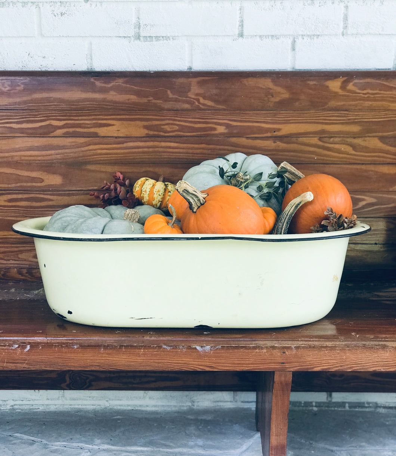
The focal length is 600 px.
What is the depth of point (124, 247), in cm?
114.2
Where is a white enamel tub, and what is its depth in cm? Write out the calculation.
Position in the image: (190, 277)
Edges: (43, 274), (340, 277)
Size in pixels = √((340 - 43)² + (277 - 274)²) = 297 px
True size ≈ 57.6 cm
Depth = focal length × true size / size in pixels = 600 × 57.6 / 297 = 116.4 cm
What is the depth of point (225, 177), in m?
1.338
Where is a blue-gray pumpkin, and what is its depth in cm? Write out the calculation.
Position in the image: (93, 221)
Edges: (49, 220), (142, 225)
Size in pixels = √((142 - 49)² + (225 - 220)²) = 93 px
True size ≈ 19.2 cm
Depth = focal length × true size / size in pixels = 600 × 19.2 / 93 = 123.9 cm
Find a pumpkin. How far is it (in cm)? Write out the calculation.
Position in the image: (238, 176)
Edges: (189, 168), (281, 183)
Size in pixels = √((281 - 189)² + (183 - 168)²) = 93 px
True size ≈ 20.8 cm
Depth = focal length × true size / size in pixels = 600 × 20.8 / 93 = 134.2 cm
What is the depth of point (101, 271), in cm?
115.5
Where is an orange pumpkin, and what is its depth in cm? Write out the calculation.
Position in the image: (220, 210)
Edges: (178, 190), (263, 219)
Size in pixels = √((263 - 178)² + (219 - 190)²) = 90 px
True size ≈ 17.6 cm
Depth = focal length × true size / size in pixels = 600 × 17.6 / 90 = 117.3 cm
